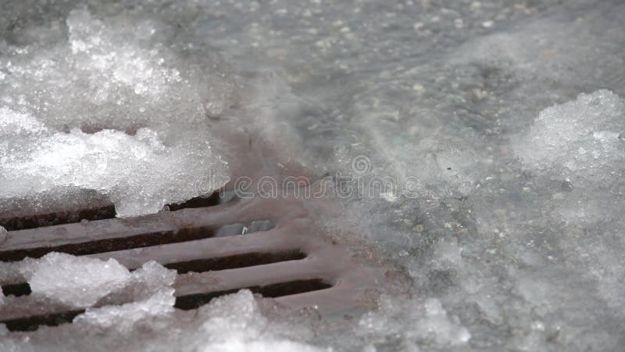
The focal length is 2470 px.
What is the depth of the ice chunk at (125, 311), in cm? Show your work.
Edge pixels: (74, 325), (175, 297)
Actual size: about 9.7 cm
Size in the image = sqrt((175 - 74)^2 + (325 - 297)^2) = 105 px
Distance = focal length * actual size / size in the image = 2470 * 9.7 / 105 = 228.2 cm
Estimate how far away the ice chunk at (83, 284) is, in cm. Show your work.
Edge pixels: (23, 270), (127, 282)
Actual size: about 9.8 cm
Size in the image = sqrt((127 - 23)^2 + (282 - 270)^2) = 105 px
Distance = focal length * actual size / size in the image = 2470 * 9.8 / 105 = 230.5 cm
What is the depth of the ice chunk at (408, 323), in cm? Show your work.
Edge pixels: (370, 342), (467, 328)
Actual size: about 9.1 cm
Size in the image = sqrt((467 - 370)^2 + (342 - 328)^2) = 98 px
Distance = focal length * actual size / size in the image = 2470 * 9.1 / 98 = 229.4 cm
